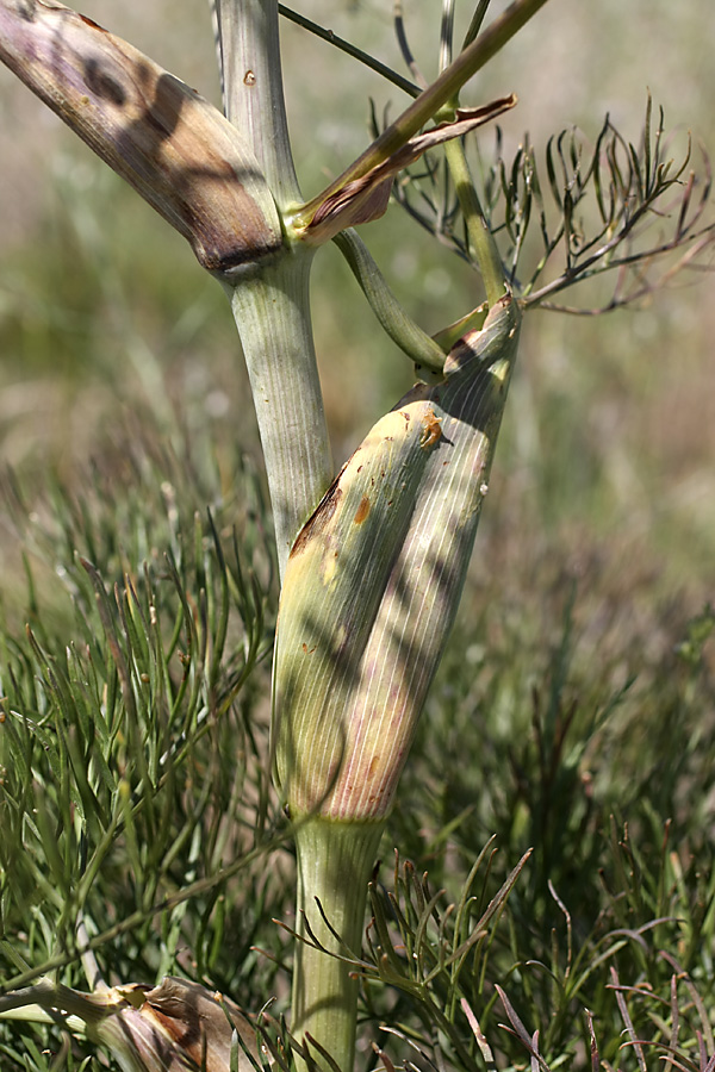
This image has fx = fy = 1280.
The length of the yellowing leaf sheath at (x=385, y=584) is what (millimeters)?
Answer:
Roughly 92 millimeters.
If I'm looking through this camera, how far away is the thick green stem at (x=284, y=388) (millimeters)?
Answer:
212 millimeters from the camera.
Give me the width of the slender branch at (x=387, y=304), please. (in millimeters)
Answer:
Around 4 millimeters, I'd say.
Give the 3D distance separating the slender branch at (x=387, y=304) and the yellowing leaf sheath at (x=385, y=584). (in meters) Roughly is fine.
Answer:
Close to 0.05 meters.
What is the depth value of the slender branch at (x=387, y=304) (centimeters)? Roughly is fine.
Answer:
Depth: 21 centimeters.
